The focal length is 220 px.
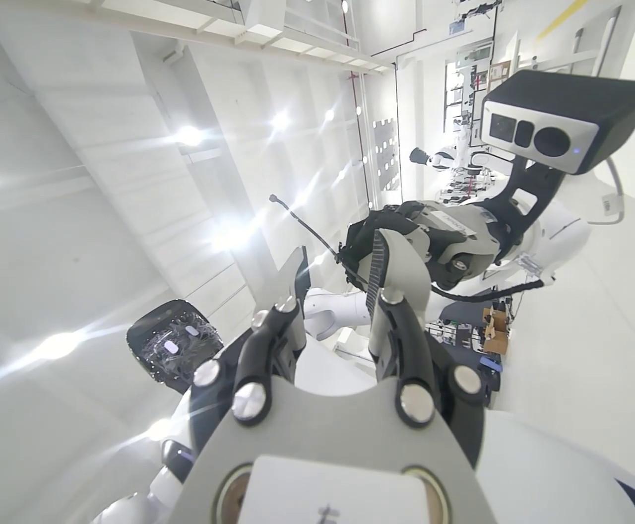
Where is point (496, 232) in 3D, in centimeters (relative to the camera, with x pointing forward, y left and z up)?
(18.6, -13.5, 1.0)

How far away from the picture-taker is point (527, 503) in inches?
8.94

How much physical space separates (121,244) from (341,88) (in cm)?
648.3

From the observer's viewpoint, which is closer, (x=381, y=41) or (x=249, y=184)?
(x=249, y=184)

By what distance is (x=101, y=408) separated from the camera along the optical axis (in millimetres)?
3379

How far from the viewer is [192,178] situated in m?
4.09

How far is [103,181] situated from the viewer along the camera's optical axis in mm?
3261

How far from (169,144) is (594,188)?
5456 millimetres

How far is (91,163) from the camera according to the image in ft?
10.29

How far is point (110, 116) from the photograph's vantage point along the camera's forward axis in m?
3.22

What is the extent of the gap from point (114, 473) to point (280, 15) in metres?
8.12

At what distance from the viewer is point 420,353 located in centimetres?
6.8

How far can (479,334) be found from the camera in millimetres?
4160

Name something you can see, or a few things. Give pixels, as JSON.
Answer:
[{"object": "thin black zip tie", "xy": [302, 224]}]

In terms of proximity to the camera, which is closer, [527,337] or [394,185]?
[527,337]

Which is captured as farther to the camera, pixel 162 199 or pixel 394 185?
pixel 394 185

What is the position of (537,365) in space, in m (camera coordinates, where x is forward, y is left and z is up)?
(2.502, -2.266, -1.366)

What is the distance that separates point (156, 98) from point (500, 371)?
761.6cm
